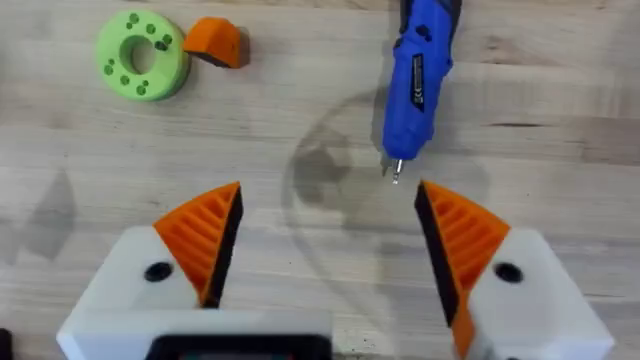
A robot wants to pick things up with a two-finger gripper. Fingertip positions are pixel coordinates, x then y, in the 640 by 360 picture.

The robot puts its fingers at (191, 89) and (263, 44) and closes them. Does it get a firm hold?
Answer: No

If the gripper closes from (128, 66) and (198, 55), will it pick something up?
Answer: No

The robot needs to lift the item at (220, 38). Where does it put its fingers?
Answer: [[181, 1], [239, 79]]

